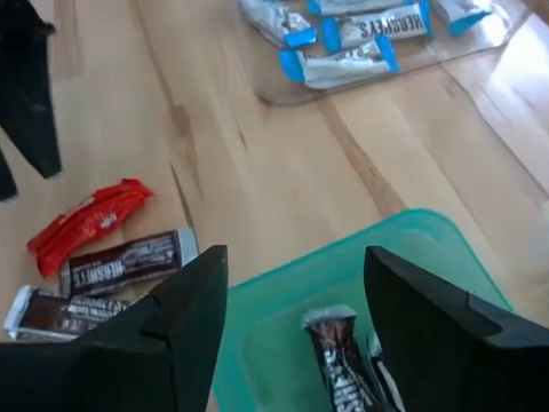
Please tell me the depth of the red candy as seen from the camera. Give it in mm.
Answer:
approx. 231 mm
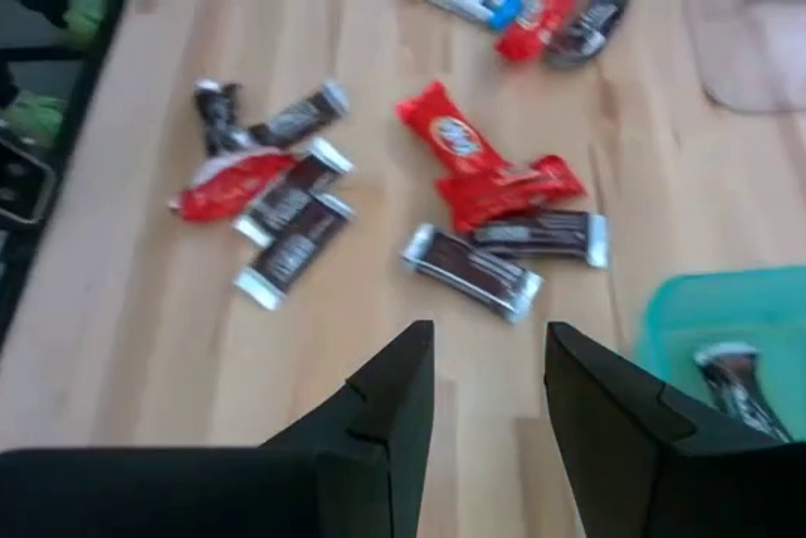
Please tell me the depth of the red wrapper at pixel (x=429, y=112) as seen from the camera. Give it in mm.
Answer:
approx. 311 mm
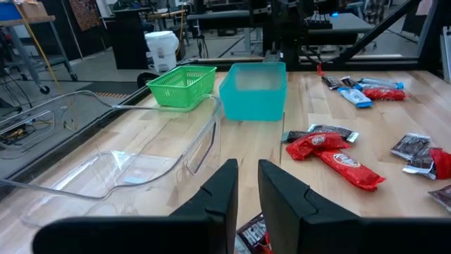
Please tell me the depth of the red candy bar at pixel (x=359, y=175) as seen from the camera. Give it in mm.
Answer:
approx. 273 mm
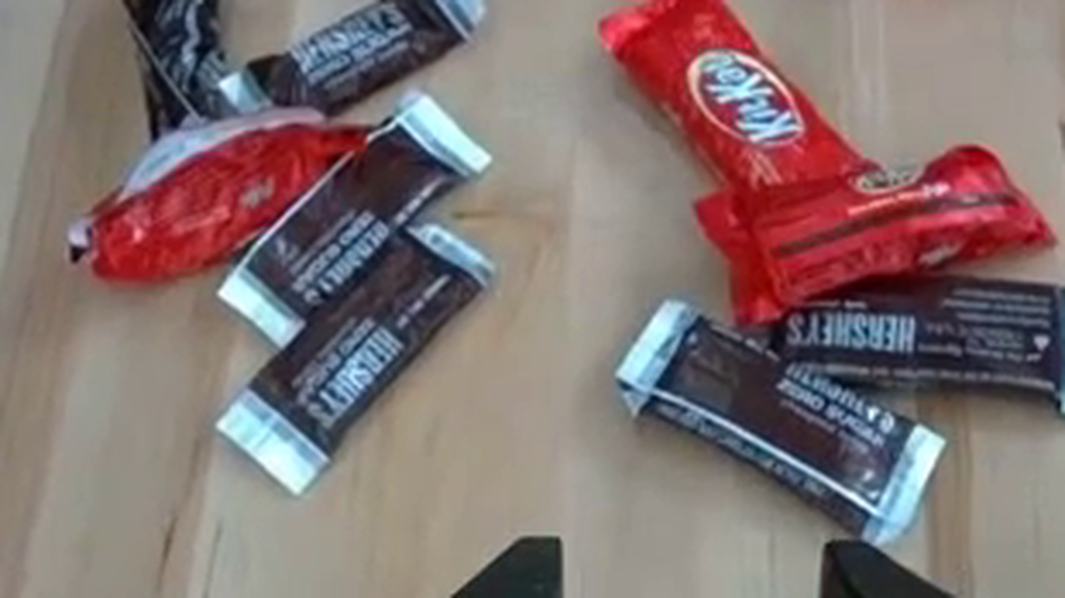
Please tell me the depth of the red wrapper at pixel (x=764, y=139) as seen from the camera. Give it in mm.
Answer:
approx. 285 mm
